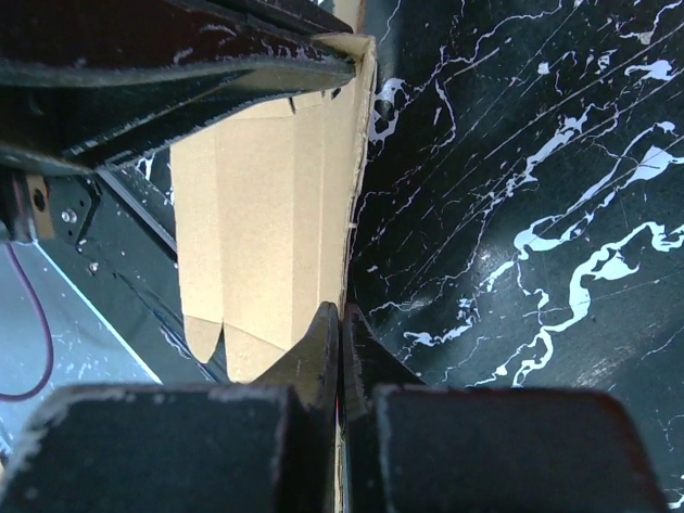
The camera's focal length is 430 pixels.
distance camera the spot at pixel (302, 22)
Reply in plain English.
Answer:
The depth of the spot at pixel (302, 22) is 10.2 cm.
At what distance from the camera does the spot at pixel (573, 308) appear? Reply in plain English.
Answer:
The distance between the camera and the spot at pixel (573, 308) comes out to 26.3 cm.
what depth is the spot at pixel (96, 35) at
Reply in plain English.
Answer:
The spot at pixel (96, 35) has a depth from the camera of 6.3 cm.
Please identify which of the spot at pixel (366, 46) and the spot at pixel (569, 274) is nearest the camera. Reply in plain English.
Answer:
Of the two, the spot at pixel (366, 46) and the spot at pixel (569, 274), the one nearest the camera is the spot at pixel (366, 46).
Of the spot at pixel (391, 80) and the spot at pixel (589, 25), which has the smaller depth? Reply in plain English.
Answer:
The nearer to the camera, of the spot at pixel (391, 80) and the spot at pixel (589, 25), is the spot at pixel (589, 25).
